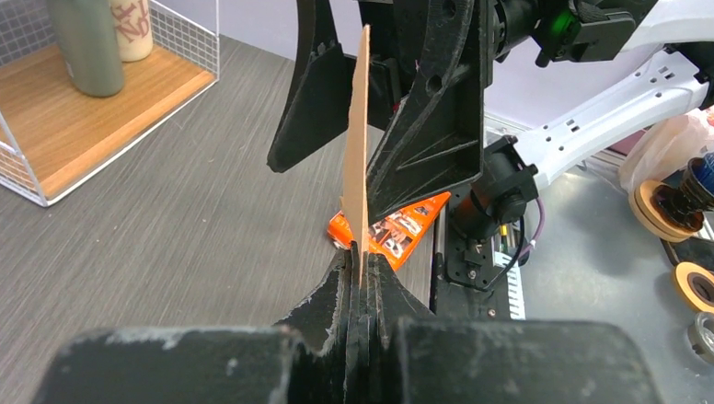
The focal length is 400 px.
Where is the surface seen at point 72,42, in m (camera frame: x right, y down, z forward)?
(-0.328, -0.183, 0.468)

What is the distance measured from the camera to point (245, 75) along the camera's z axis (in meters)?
0.66

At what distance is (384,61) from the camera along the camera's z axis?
25.9cm

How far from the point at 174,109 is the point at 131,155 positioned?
3.80 inches

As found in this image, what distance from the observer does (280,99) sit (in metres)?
0.65

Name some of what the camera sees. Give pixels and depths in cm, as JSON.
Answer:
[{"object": "filter", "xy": [354, 144], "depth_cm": 14.2}]

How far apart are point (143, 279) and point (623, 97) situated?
21.84 inches

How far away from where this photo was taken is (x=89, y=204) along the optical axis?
0.45m

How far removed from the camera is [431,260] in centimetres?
53.8

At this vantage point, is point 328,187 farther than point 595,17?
Yes

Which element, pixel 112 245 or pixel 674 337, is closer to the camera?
pixel 112 245

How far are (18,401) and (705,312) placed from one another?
850mm

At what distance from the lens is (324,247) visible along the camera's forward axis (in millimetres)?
501

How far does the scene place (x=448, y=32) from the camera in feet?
0.58

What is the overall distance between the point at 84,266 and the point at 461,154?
39.4cm

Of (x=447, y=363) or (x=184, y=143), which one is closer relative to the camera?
(x=447, y=363)

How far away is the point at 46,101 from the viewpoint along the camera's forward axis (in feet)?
1.65

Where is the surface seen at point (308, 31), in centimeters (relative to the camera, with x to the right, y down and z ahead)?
(-3.1, -10.8, 25.5)
